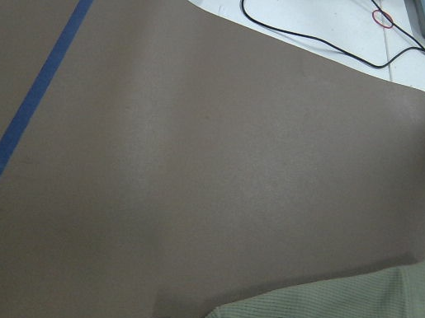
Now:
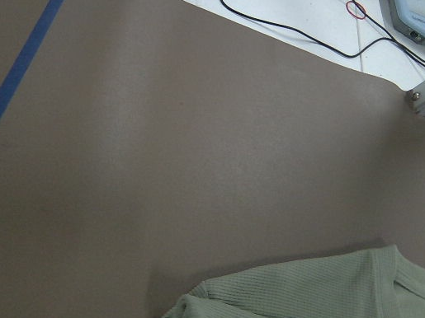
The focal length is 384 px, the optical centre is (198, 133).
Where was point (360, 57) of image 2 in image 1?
[388, 67]
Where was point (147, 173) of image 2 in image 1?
[172, 191]
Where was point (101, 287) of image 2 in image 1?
[125, 314]
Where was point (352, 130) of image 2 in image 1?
[387, 144]
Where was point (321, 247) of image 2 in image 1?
[358, 271]
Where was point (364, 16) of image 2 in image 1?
[391, 25]
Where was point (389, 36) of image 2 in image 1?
[418, 45]
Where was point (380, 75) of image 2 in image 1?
[411, 85]
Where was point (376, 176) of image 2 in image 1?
[415, 193]
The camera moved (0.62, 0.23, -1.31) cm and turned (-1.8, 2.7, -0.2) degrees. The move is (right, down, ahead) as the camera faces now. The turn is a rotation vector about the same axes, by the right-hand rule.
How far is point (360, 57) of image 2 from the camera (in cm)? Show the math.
In image 1: (388, 67)
Lens distortion: small
Corrected for the turn = (388, 67) rotated by (1.8, -2.7, 0.2) degrees = (367, 57)
Shift in x = 367 - 360 = 7 px, too small to triangulate
Estimated depth ≈ 60.4 cm
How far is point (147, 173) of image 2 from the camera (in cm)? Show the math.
In image 1: (172, 191)
Lens distortion: small
Corrected for the turn = (172, 191) rotated by (1.8, -2.7, 0.2) degrees = (154, 179)
Shift in x = 154 - 147 = 7 px, too small to triangulate
Estimated depth ≈ 26.8 cm
